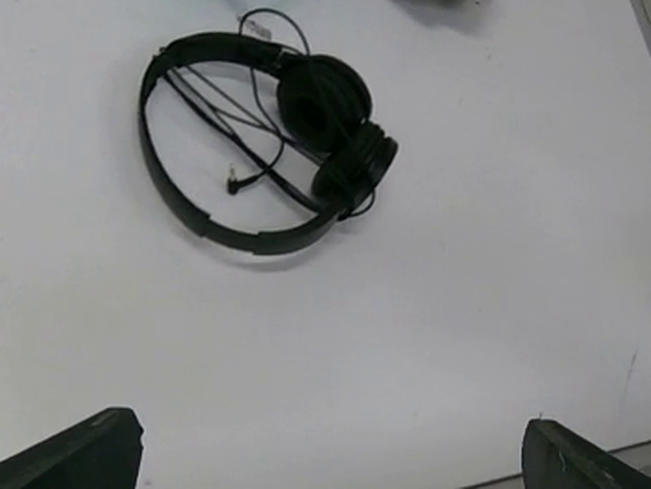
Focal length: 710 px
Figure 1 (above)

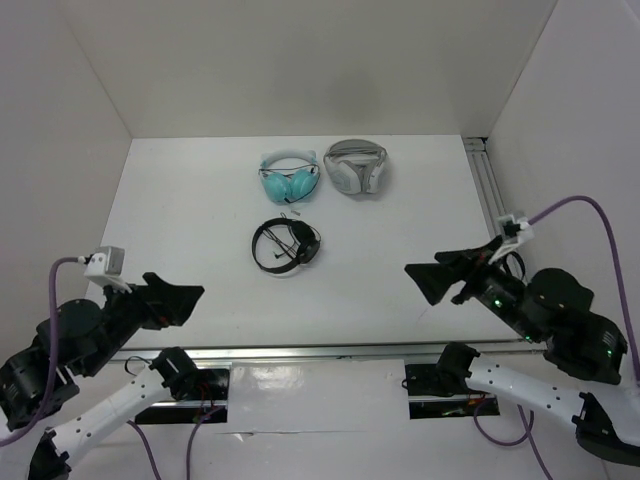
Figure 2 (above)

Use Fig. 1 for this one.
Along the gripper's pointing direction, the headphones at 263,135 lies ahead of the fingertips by 14.8 in.
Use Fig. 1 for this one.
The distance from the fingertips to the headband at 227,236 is 13.3 in.
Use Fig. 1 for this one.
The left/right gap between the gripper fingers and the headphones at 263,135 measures 2.6 in to the left.
